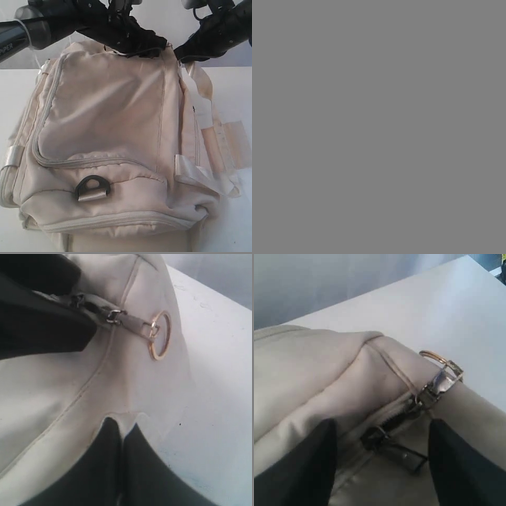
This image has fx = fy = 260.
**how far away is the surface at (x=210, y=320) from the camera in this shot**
379 millimeters

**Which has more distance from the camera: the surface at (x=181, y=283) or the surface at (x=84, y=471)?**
the surface at (x=181, y=283)

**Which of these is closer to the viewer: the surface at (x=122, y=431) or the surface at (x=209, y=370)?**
the surface at (x=122, y=431)

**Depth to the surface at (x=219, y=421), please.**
323 millimeters

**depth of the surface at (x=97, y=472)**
75 millimeters

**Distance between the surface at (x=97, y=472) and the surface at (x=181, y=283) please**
389 millimeters

